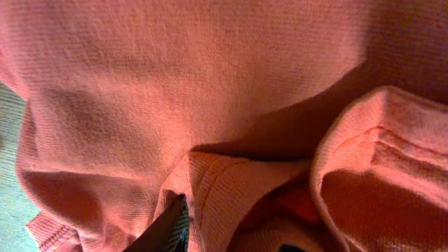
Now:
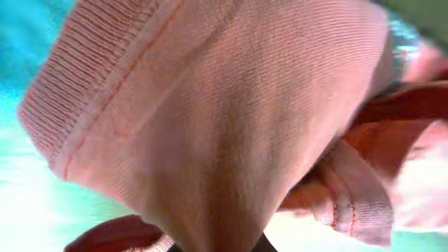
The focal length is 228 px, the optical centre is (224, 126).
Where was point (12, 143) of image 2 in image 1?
out of view
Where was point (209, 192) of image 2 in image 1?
moved
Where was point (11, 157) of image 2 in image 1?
out of view
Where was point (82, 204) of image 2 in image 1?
out of view
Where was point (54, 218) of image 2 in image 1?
out of view
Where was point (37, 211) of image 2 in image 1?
out of view
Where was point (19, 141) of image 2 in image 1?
out of view
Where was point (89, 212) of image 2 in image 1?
out of view
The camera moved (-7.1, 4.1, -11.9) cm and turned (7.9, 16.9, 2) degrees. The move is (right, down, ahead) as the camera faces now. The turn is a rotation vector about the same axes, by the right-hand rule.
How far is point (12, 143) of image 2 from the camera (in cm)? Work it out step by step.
Same point in image 1: out of view, so can't triangulate
Estimated depth ≈ 18.4 cm
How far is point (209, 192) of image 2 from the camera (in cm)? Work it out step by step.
Same point in image 1: it moved, so can't triangulate
Estimated depth ≈ 8.4 cm
